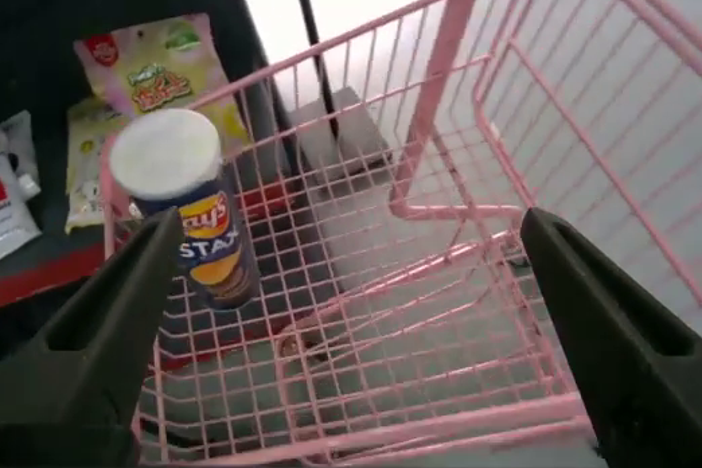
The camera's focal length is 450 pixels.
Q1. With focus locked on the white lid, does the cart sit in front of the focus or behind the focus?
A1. behind the focus

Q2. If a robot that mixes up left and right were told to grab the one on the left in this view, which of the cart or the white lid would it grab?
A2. the cart

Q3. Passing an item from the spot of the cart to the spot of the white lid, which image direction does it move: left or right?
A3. left

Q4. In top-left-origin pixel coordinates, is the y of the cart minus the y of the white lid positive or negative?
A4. positive

